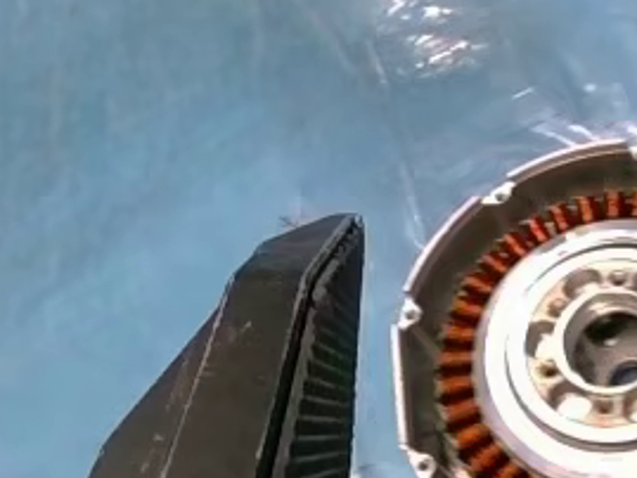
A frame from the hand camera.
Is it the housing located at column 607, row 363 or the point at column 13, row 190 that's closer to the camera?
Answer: housing located at column 607, row 363
